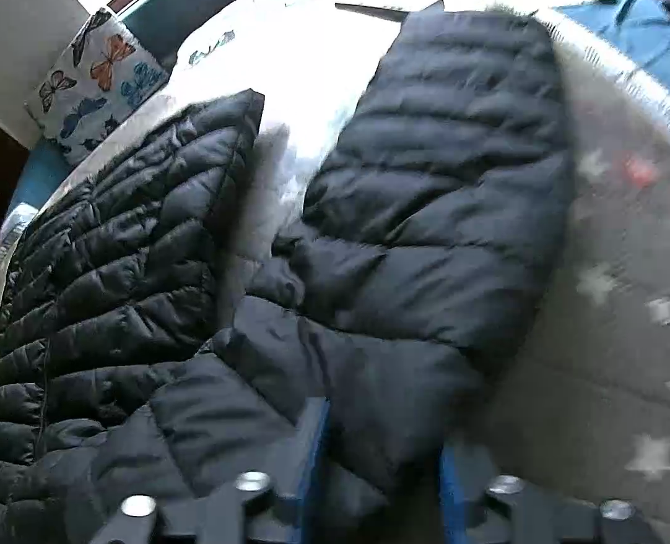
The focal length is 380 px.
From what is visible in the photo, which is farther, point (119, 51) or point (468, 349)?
point (119, 51)

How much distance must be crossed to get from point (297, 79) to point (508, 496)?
352 mm

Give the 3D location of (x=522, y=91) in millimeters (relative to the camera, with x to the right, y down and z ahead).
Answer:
(96, -100, 171)

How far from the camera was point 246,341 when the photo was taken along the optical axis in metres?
0.15

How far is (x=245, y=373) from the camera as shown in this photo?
0.479 ft

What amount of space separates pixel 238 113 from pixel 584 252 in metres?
0.24

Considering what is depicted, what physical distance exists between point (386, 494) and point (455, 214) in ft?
0.34

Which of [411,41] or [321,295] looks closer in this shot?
[321,295]

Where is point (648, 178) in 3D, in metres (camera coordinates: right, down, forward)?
(0.176, -0.060, 0.160)

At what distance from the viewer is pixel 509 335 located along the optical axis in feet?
0.39

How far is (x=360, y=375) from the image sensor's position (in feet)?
0.40

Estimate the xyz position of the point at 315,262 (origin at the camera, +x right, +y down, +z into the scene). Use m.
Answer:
(-0.008, -0.004, 0.156)

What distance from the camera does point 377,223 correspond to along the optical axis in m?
0.15

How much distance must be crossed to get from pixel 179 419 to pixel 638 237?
0.768ft

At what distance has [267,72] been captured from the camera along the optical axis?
1.156 ft

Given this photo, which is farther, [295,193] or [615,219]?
[295,193]

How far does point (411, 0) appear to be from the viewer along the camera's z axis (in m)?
0.31

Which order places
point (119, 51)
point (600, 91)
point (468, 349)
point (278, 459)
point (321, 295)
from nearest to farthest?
point (278, 459) → point (468, 349) → point (321, 295) → point (600, 91) → point (119, 51)

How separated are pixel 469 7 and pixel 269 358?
0.34 m

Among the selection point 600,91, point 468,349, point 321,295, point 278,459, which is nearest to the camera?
point 278,459

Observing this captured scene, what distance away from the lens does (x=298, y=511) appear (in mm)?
67

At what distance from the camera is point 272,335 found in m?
0.15

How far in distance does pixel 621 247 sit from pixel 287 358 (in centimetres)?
17.0
